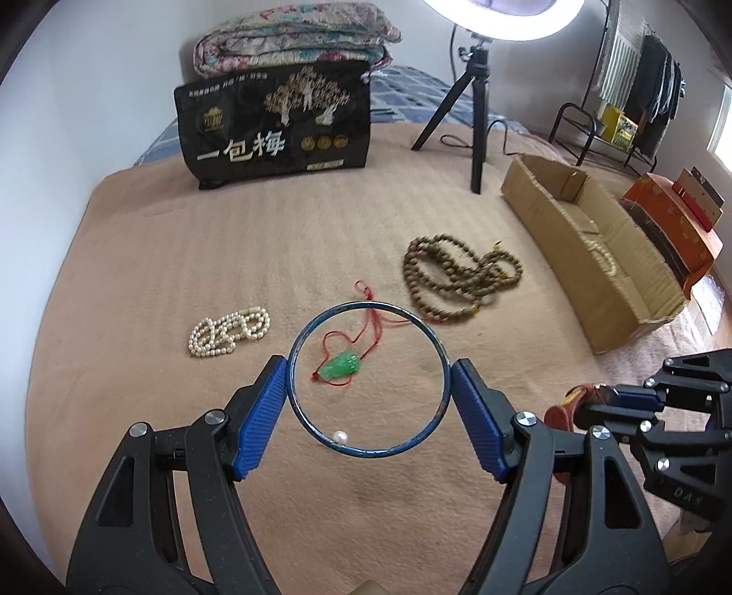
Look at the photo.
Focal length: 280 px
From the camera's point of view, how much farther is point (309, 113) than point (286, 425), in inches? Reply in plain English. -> The front-to-back separation from point (286, 425) back to point (309, 113) is 5 inches.
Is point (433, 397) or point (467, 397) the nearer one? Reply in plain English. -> Of point (433, 397) and point (467, 397), nearest the camera position is point (467, 397).
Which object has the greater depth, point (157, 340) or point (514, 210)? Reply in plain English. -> Checking point (157, 340) against point (514, 210), the farther from the camera turns out to be point (514, 210).
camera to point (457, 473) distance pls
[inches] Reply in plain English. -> The distance between the lens and point (457, 473) is 6 inches.
